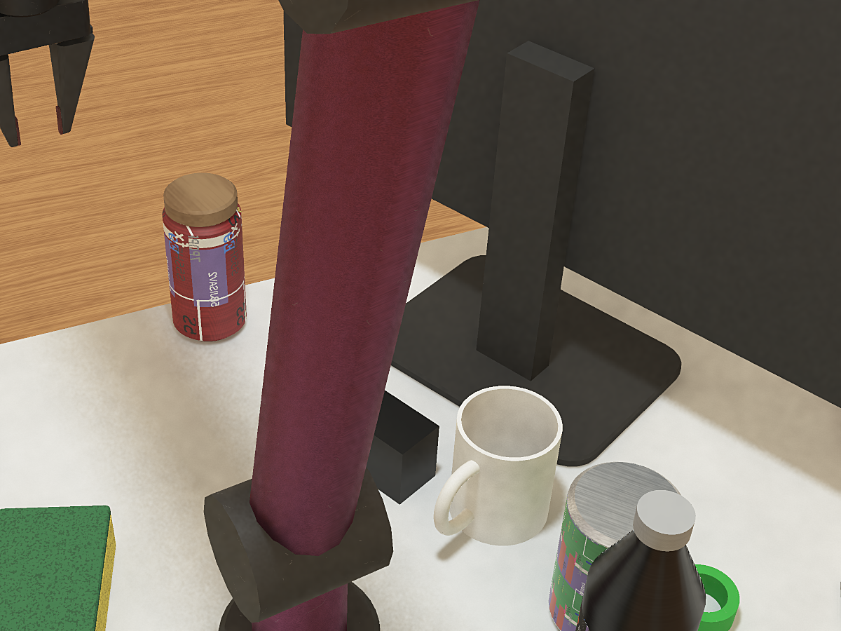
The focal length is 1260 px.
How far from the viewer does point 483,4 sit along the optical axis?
2.903ft

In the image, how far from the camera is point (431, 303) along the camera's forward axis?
107.3cm

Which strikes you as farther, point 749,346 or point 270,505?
point 749,346

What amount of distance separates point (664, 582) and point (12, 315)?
158.2 centimetres

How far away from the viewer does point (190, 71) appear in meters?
2.644

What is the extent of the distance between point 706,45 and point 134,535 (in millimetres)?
504

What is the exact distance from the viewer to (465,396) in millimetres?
987

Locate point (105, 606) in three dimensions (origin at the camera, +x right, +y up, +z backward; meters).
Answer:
(-0.204, -0.188, -0.816)

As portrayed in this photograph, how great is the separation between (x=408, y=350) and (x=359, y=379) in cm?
46.2

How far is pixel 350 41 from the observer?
1.367 ft

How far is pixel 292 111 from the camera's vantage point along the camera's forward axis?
107.9cm

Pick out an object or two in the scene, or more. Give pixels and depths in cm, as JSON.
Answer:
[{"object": "monitor", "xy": [635, 201], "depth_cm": 88.1}, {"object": "jar", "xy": [204, 256], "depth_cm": 97.3}]

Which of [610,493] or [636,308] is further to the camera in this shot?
[636,308]

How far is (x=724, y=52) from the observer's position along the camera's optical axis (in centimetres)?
77.8

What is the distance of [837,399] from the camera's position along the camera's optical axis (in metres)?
0.849

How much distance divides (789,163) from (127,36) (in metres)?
2.208

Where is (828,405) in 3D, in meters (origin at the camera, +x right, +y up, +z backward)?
(0.328, -0.073, -1.014)

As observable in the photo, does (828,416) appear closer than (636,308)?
Yes
